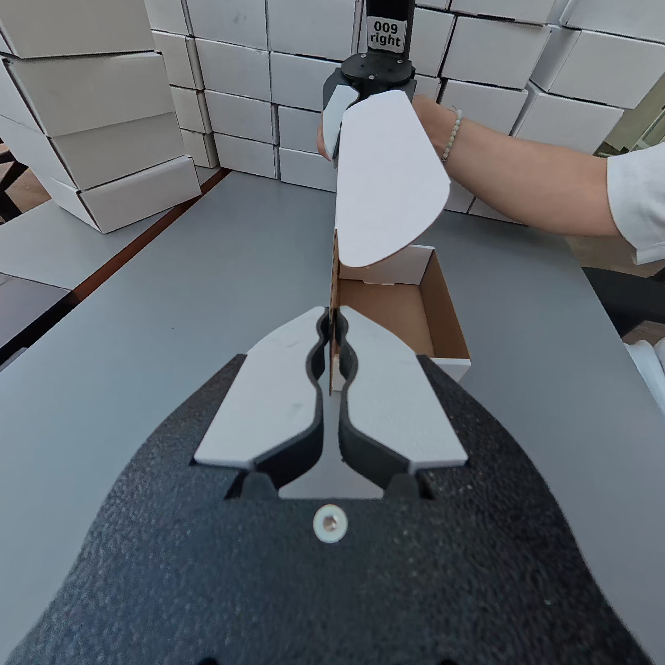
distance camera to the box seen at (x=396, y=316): 0.311 meters
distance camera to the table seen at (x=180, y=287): 0.310 meters
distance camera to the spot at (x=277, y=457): 0.065 meters
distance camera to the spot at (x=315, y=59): 0.355 meters
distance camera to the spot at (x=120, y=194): 0.344 meters
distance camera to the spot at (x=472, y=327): 0.315 meters
